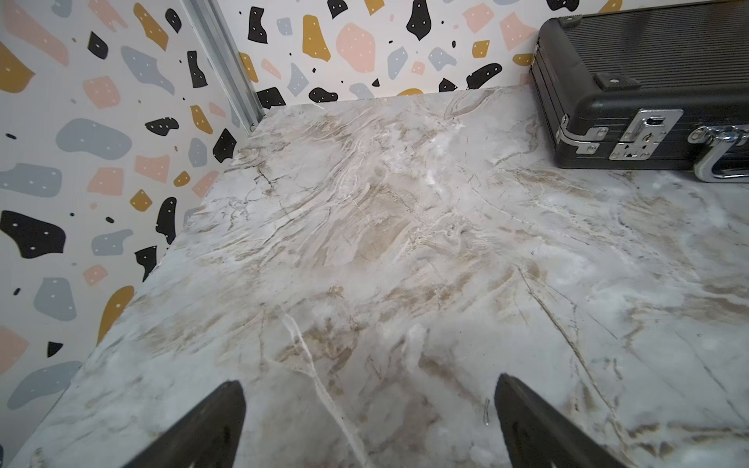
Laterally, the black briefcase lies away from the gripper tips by 22 centimetres to the right.
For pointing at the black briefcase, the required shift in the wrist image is up.
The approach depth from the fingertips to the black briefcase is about 18 centimetres.
